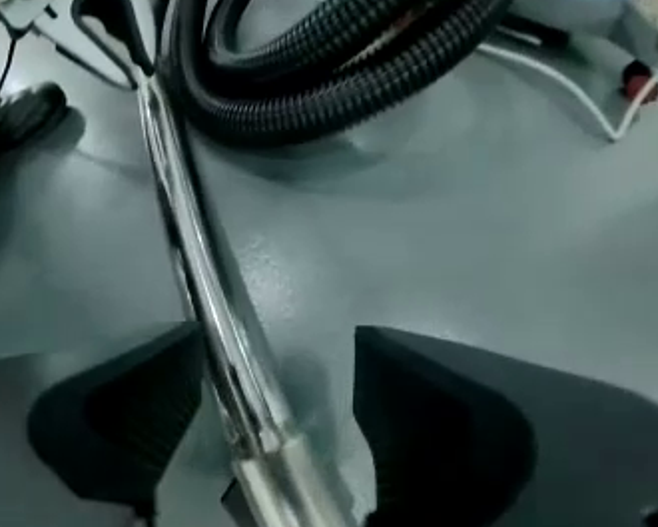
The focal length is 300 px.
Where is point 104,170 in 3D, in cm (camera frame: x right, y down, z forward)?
(-20.8, -7.7, 22.2)

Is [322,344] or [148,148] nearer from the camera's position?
[322,344]

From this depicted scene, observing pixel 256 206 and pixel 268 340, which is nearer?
pixel 268 340

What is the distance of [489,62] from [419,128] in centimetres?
15.8

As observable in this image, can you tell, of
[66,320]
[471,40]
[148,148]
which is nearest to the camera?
[471,40]

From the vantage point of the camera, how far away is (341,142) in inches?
9.34

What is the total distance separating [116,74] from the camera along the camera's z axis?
0.173 m

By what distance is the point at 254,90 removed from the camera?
0.190m

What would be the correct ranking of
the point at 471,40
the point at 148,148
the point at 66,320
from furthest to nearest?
the point at 148,148 → the point at 66,320 → the point at 471,40

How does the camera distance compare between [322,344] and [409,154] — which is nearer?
[322,344]

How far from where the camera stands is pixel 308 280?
19.7cm

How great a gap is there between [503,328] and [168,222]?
0.773ft

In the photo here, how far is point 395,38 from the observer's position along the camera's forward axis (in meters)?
0.152

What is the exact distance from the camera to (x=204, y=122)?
0.212 metres

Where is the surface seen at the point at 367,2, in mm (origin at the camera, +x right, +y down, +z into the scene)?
(30, -148, 135)

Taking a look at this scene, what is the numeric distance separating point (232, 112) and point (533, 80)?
0.330 m

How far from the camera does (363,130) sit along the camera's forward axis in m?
0.242

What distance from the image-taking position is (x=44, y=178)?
0.217 m

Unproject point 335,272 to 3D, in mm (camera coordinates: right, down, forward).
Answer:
(5, 6, 199)

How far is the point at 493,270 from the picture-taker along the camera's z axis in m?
0.201

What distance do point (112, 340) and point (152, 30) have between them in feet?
0.833

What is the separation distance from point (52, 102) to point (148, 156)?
0.177m

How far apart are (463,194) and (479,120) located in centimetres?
9.0
